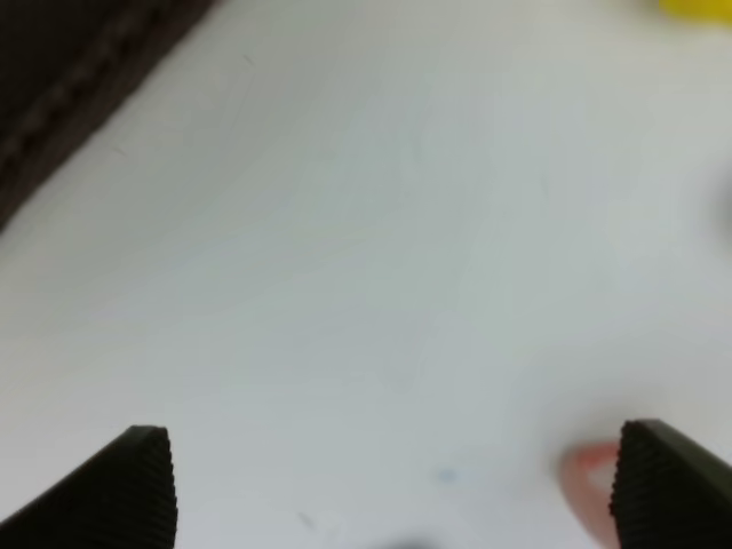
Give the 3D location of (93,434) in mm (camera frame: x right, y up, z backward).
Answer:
(-127, -77, -329)

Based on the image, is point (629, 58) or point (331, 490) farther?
point (331, 490)

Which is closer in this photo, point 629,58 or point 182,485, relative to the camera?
point 629,58

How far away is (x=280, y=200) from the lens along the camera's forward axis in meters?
0.306

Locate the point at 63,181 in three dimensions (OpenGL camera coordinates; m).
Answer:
(-0.131, 0.039, -0.306)

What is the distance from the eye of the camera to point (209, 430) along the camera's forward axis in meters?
0.328

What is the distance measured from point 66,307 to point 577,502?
0.251 meters

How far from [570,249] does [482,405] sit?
8.2 cm

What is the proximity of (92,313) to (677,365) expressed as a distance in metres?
0.266

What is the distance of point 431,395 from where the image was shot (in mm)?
323

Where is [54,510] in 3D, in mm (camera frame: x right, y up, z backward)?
(-38, -29, -85)

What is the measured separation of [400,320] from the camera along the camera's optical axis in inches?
12.44

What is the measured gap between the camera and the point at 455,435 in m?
0.326

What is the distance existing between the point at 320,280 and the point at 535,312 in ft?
0.321

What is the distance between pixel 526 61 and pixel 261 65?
11.2cm

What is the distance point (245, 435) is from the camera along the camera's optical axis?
328mm

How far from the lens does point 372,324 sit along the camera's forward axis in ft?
1.039

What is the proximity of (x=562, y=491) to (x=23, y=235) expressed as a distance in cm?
27.2

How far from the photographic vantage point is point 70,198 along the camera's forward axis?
1.009 feet

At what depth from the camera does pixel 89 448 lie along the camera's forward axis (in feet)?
1.085

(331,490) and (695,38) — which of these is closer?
(695,38)
